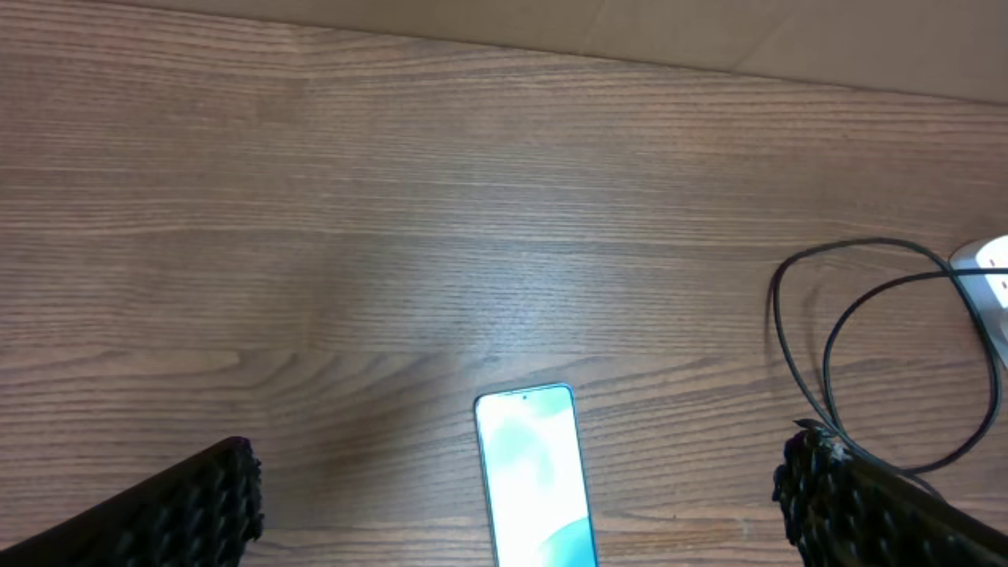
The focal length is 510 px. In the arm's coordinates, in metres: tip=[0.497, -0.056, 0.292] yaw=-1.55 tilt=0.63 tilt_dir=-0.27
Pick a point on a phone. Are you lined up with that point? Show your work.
Phone: at (526, 418)
Spot straight below the gripper: (423, 383)
Error right in the image ≈ 0.078 m
Error up in the image ≈ -0.025 m
Image right, in the arm's axes = (cos(yaw), sin(yaw)) = (cos(-1.55), sin(-1.55)) = (0.021, -1.000)
Image up, in the arm's axes = (-sin(yaw), cos(yaw)) = (1.000, 0.021)
Move = error right × image right + error up × image up = 0.078 × (0.021, -1.000) + (-0.025) × (1.000, 0.021) = (-0.023, -0.079) m
New position = tip + move = (0.497, -0.056) + (-0.023, -0.079) = (0.474, -0.135) m
Distance to move = √((-0.023)² + (-0.079)²) = 0.082 m
Lined up (within 0.02 m)? 0.082 ≥ 0.02, so no
